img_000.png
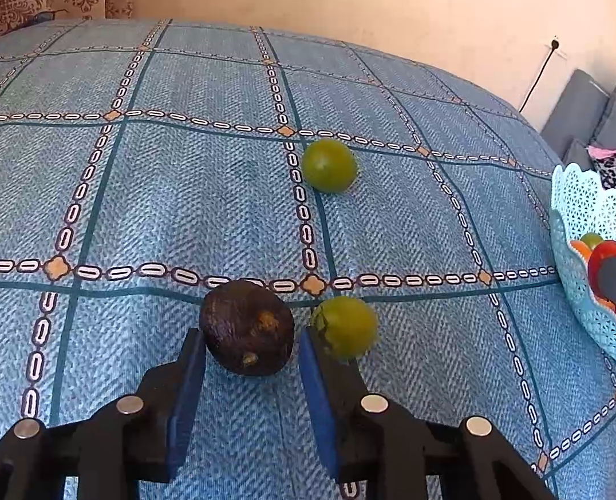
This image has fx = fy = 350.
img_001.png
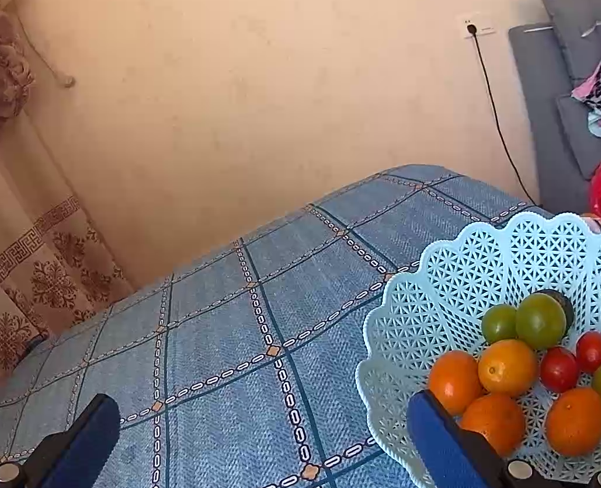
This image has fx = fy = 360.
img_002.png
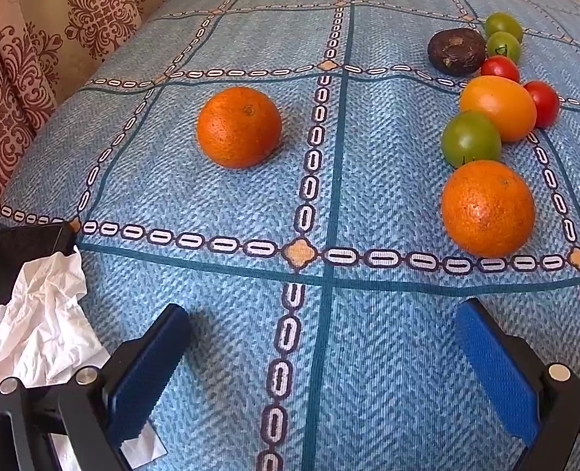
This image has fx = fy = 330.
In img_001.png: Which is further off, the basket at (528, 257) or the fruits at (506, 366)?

The basket

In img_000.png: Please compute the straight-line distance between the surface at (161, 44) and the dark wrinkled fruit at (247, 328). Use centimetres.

Roughly 32.6 cm

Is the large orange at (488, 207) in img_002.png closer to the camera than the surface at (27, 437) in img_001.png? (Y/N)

Y

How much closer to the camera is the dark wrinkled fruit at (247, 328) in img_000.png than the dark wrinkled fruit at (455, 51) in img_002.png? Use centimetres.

4.5 cm

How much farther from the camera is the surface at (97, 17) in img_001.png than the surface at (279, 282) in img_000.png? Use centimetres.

65.6 cm

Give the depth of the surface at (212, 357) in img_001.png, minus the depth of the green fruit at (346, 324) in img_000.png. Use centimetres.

19.2 cm

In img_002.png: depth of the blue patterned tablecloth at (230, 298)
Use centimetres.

Roughly 12.1 cm

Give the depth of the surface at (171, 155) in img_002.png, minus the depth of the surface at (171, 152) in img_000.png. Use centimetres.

-3.7 cm

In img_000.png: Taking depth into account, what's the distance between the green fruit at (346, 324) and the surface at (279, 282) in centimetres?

Roughly 4.4 cm

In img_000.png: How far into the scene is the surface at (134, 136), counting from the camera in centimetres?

Roughly 19.8 cm

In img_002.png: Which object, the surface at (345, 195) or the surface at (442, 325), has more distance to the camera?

The surface at (345, 195)

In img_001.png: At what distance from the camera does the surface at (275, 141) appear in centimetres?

Roughly 111.8 cm

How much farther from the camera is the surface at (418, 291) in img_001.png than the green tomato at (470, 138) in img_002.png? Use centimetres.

13.1 cm

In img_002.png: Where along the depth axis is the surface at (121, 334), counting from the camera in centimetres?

Roughly 11.6 cm

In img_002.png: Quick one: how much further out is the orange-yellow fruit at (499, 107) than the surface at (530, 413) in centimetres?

Roughly 7.6 cm

